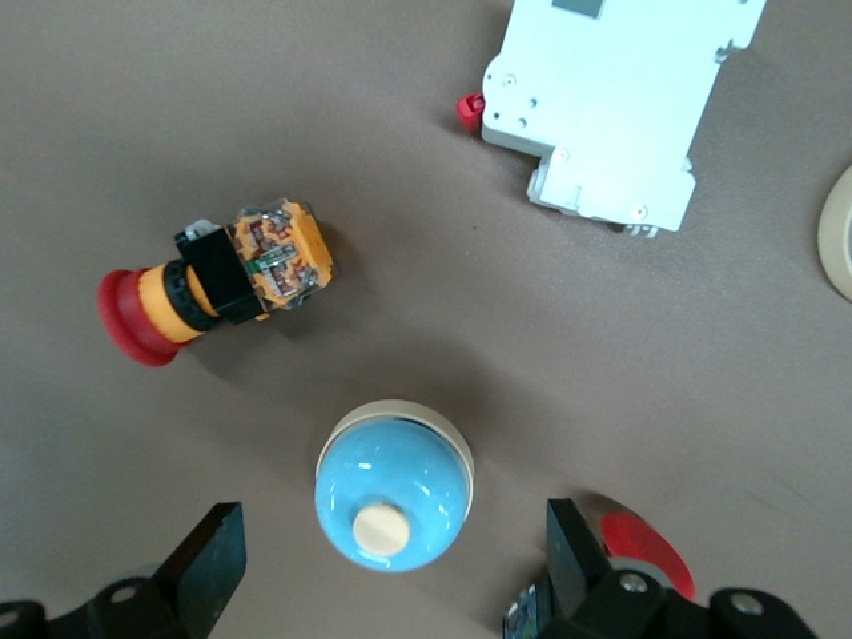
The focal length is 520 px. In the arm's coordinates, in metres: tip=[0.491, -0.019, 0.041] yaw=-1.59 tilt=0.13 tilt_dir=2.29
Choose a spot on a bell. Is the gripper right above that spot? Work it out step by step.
Bell: pixel (392, 487)
Spot straight below the gripper: (401, 484)
Offset right in the image: about -0.004 m
Offset up in the image: about -0.002 m
Image right, in the arm's axes = (cos(yaw), sin(yaw)) = (cos(-1.59), sin(-1.59)) = (-0.019, -1.000)
Image up, in the arm's axes = (-sin(yaw), cos(yaw)) = (1.000, -0.019)
Move = offset right * image right + offset up * image up = -0.004 * (-0.019, -1.000) + (-0.002) * (1.000, -0.019) = (-0.002, 0.004) m
Goal = tip + move = (0.491, -0.019) + (-0.002, 0.004) = (0.489, -0.015) m
Length of the move = sqrt((-0.002)^2 + 0.004^2) = 0.004 m
Lined up (within 0.02 m)? 0.004 < 0.02, so yes
